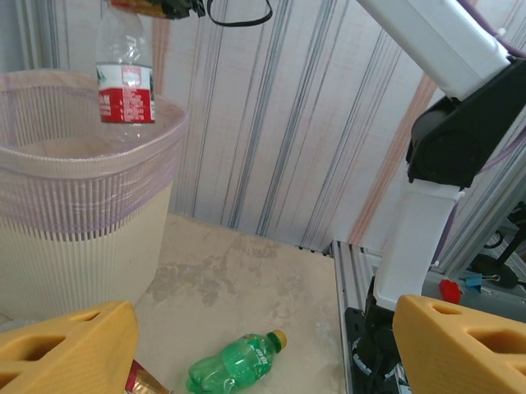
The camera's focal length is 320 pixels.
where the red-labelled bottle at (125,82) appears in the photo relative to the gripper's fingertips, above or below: Above
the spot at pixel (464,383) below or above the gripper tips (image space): Below
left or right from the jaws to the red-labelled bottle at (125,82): Left
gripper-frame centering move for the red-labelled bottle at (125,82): Left by 15.4 cm and up by 2.9 cm
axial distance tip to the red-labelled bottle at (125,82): 30.6 cm
